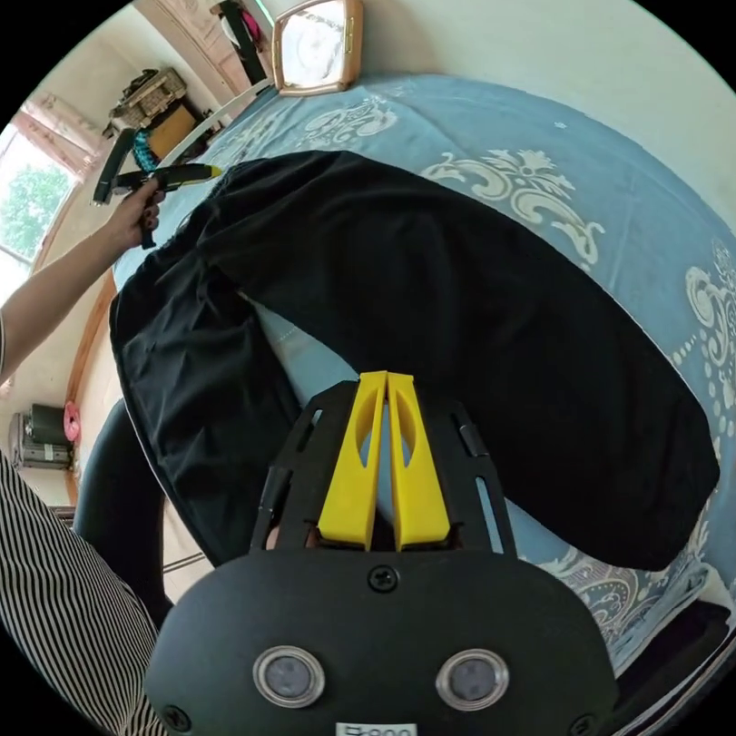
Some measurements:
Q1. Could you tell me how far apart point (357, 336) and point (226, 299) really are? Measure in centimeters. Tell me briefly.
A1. Close to 18.3 cm.

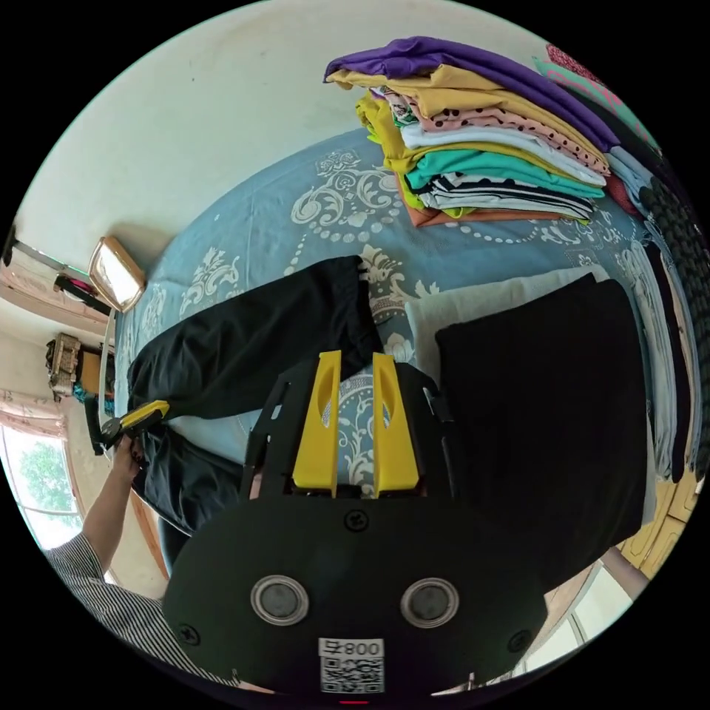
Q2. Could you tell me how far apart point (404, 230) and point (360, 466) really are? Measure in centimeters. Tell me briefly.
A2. Close to 30.4 cm.

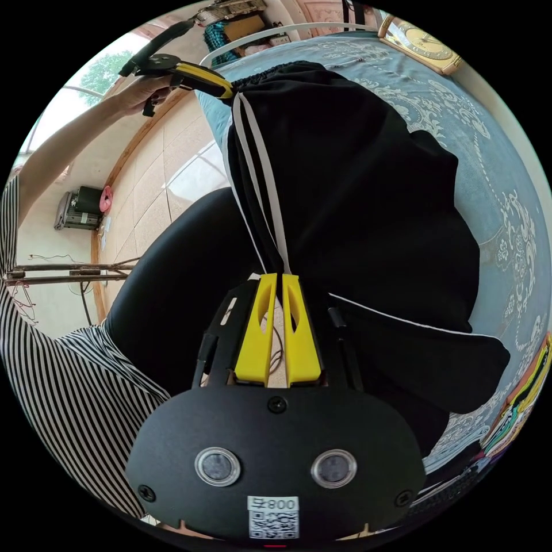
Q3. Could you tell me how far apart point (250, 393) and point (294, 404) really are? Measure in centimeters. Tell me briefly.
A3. Close to 1.5 cm.

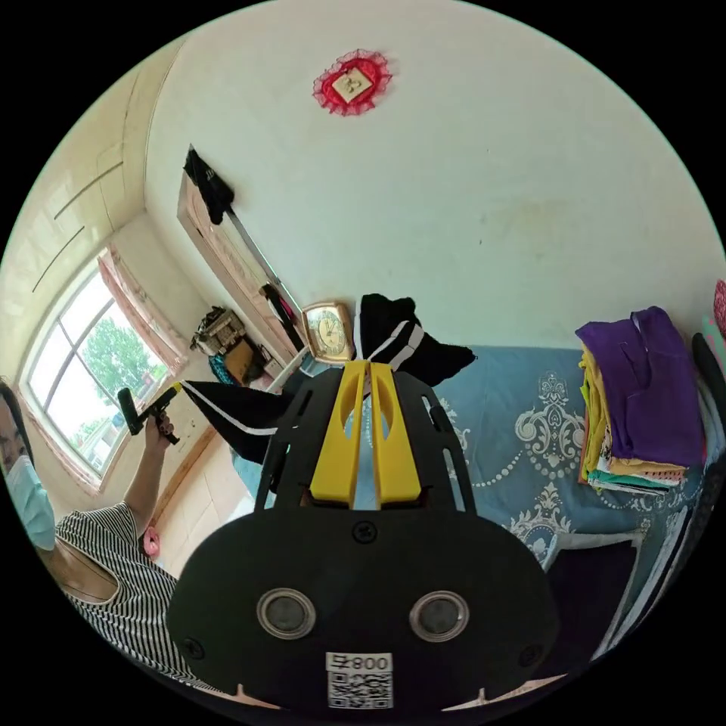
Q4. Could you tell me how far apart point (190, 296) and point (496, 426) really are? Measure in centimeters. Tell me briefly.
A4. Close to 335.9 cm.

